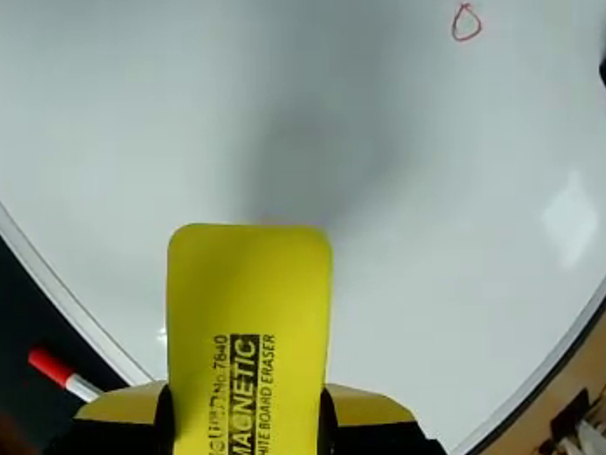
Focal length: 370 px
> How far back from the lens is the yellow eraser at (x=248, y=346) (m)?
About 0.097m.
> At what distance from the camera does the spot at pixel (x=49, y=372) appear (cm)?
About 21.2cm.
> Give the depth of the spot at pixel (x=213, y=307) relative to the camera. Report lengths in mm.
About 96mm.
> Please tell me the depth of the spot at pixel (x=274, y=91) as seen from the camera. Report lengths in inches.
About 8.5in.
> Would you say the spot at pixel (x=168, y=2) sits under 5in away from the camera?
Nope.
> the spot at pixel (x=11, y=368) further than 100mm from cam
Yep.
